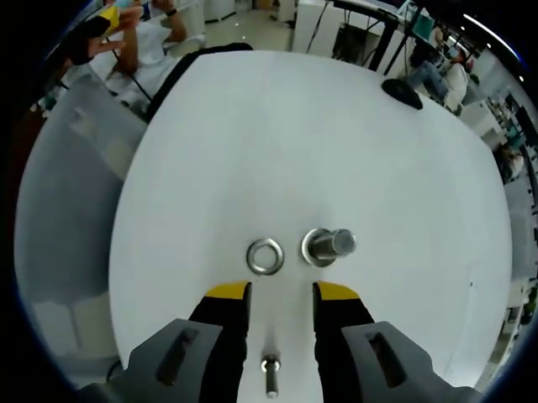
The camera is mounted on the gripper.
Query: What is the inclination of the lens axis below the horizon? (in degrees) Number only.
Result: 71
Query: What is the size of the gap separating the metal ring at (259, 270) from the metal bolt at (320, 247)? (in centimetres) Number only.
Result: 1.7
